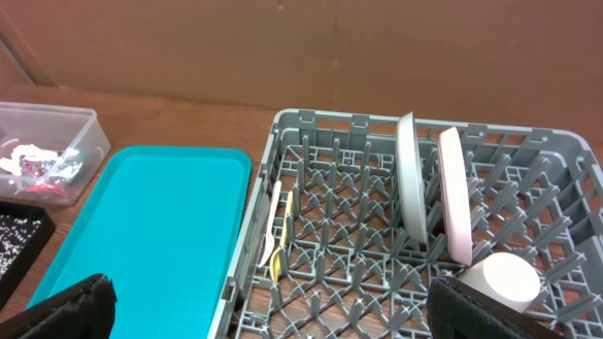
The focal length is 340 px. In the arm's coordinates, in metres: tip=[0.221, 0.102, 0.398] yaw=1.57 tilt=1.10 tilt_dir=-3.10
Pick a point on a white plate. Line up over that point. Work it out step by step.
White plate: pixel (409, 166)
Where the gripper would land: below the image
Offset right in the image ≈ 0.145 m
Offset up in the image ≈ 0.216 m
Image right, in the arm's axes = (cos(yaw), sin(yaw)) = (cos(1.57), sin(1.57)) = (0.001, 1.000)
Image up, in the arm's axes = (-sin(yaw), cos(yaw)) = (-1.000, 0.001)
Move = offset right × image right + offset up × image up = 0.145 × (0.001, 1.000) + 0.216 × (-1.000, 0.001) = (-0.216, 0.145) m
New position = tip + move = (0.221, 0.102) + (-0.216, 0.145) = (0.005, 0.247) m
Distance to move = √((-0.216)² + 0.145²) = 0.260 m
Lined up before the move (within 0.02 m)? 0.260 ≥ 0.02, so no
